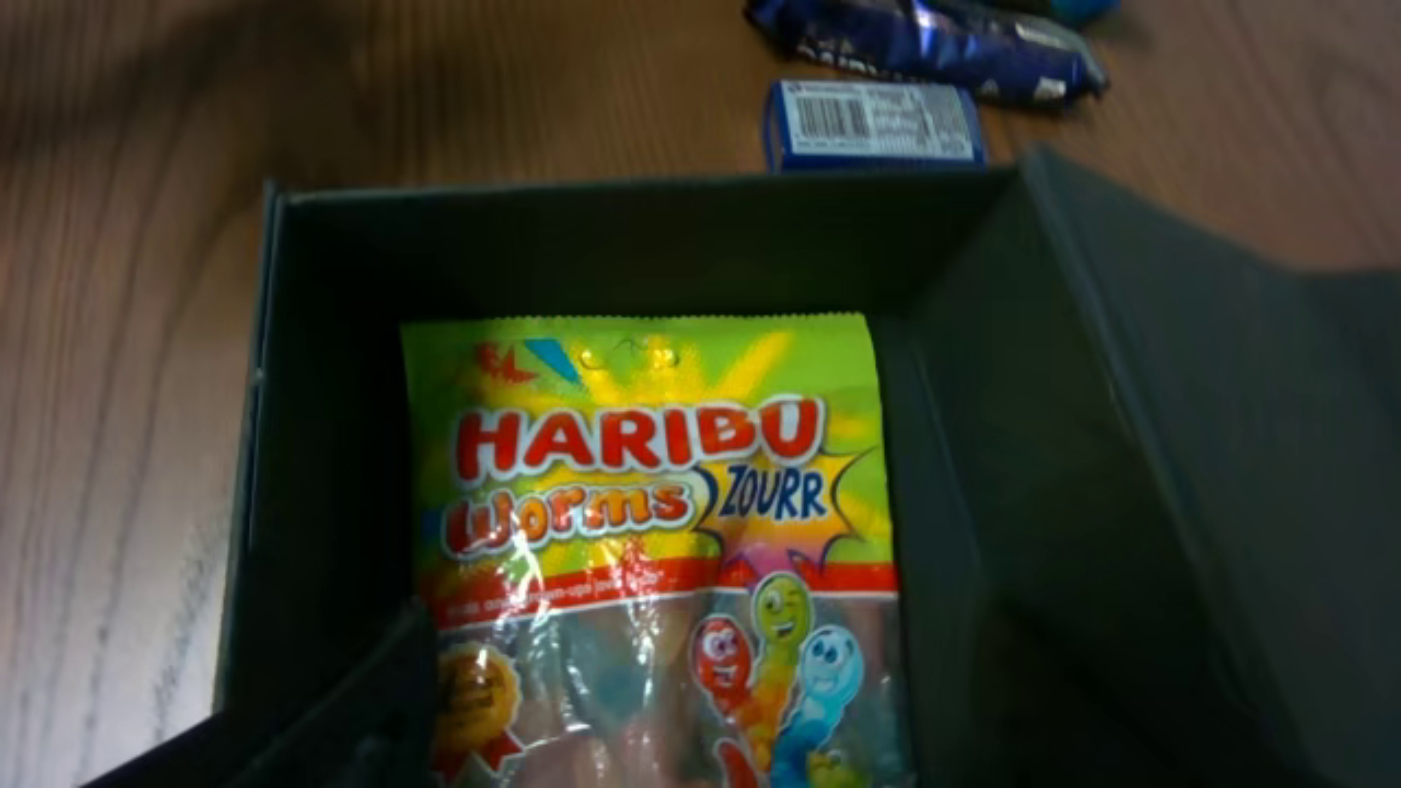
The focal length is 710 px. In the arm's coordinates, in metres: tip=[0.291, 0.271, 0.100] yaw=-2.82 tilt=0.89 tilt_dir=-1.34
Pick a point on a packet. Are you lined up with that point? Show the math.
Packet: pixel (653, 561)
Going straight down, the gripper lands at: (655, 690)
Gap right in the image ≈ -0.001 m
Gap up in the image ≈ 0.032 m
Image right, in the arm's axes = (cos(yaw), sin(yaw)) = (cos(-2.82), sin(-2.82)) = (-0.949, -0.316)
Image up, in the arm's axes = (-sin(yaw), cos(yaw)) = (0.316, -0.949)
Move = gap right * image right + gap up * image up = -0.001 * (-0.949, -0.316) + 0.032 * (0.316, -0.949) = (0.011, -0.030) m
Target = tip + move = (0.291, 0.271) + (0.011, -0.030) = (0.302, 0.241) m
Distance to move = sqrt(0.011^2 + (-0.030)^2) = 0.032 m
Lined up (within 0.02 m)? 0.032 >= 0.02, so no
